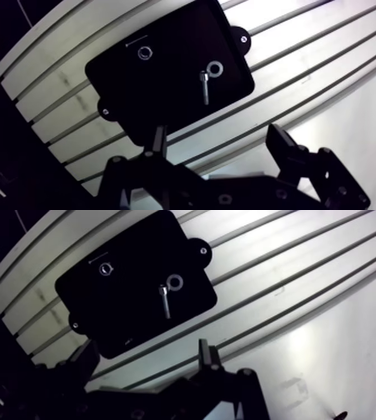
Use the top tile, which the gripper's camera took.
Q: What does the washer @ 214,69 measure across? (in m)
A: 0.023 m
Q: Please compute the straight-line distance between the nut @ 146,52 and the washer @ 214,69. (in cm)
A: 9.5 cm
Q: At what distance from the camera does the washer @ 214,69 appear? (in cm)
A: 29.0 cm
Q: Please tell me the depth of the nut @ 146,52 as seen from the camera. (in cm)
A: 27.3 cm
